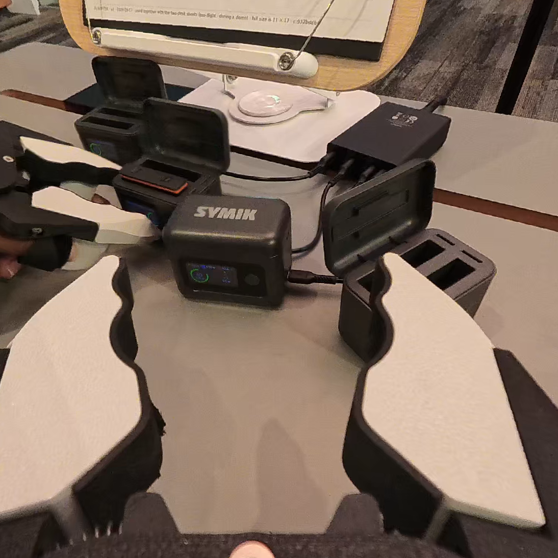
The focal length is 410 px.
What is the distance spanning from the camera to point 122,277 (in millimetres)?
115

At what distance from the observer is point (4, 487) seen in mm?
59

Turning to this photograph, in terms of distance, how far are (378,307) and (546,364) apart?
19.2 centimetres

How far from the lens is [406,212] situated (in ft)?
0.823

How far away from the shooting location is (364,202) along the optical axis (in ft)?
0.735

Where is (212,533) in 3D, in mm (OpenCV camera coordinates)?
(-31, 117, 185)

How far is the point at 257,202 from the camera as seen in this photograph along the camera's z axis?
0.846ft

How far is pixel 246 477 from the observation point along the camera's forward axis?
202 mm

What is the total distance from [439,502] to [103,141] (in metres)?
0.393

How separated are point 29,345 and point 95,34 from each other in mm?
374

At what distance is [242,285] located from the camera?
260mm

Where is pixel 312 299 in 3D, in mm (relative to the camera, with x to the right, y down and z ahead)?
(21, 14, 280)

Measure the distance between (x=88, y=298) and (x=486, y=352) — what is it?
92 mm

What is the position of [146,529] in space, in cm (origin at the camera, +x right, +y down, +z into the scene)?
(-1.9, 3.4, 5.5)

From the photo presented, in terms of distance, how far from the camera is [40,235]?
0.775 feet

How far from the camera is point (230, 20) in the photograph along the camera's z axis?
0.314 metres
